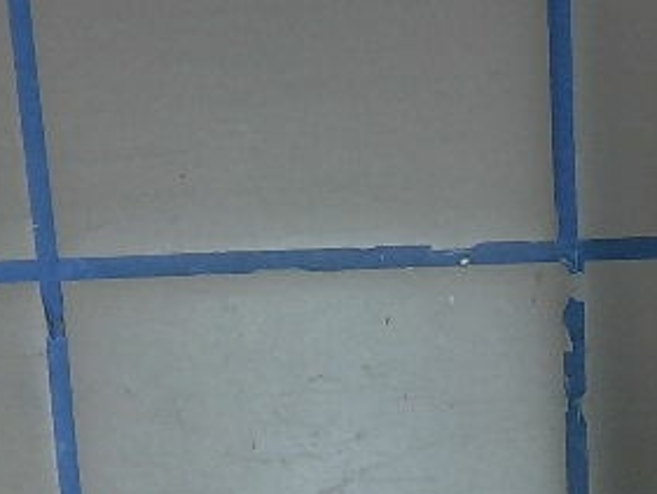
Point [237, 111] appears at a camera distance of 50.3 cm.
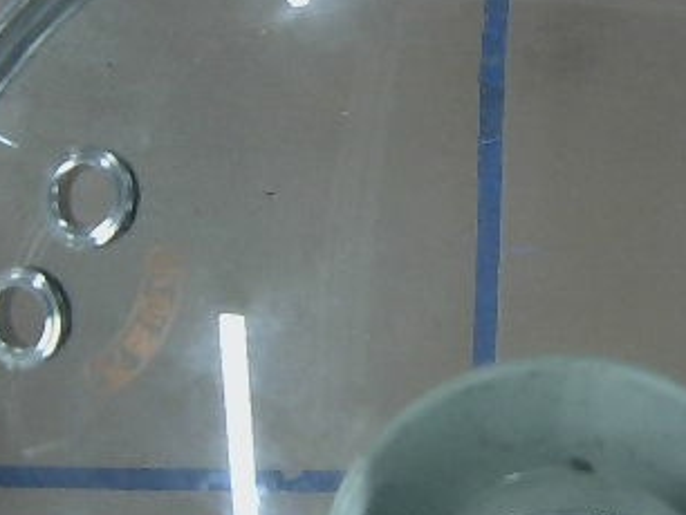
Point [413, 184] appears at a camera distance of 44.1 cm.
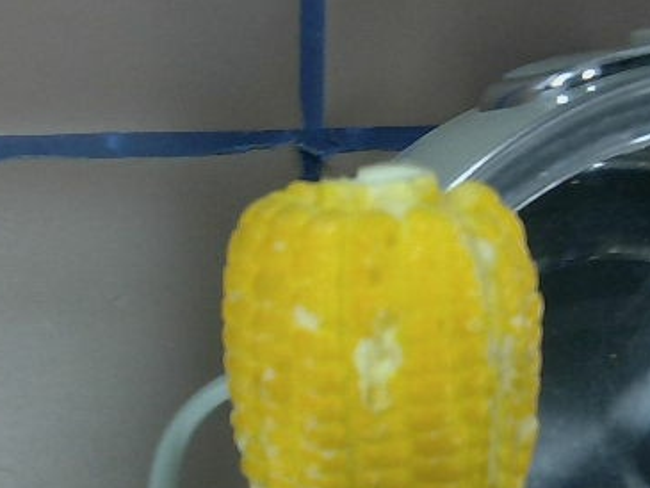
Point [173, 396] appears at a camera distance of 33.9 cm.
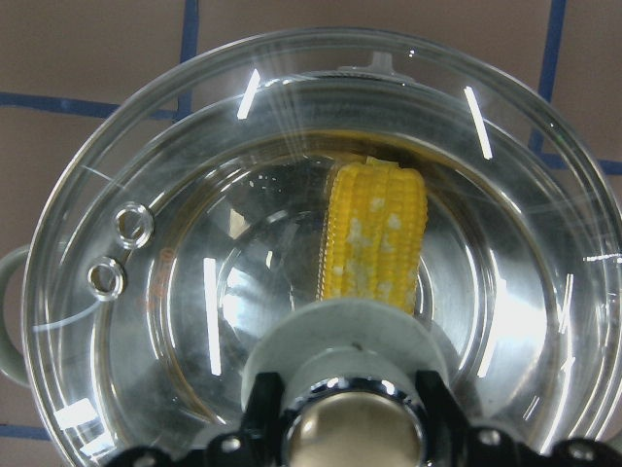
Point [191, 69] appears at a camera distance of 18.3 cm.
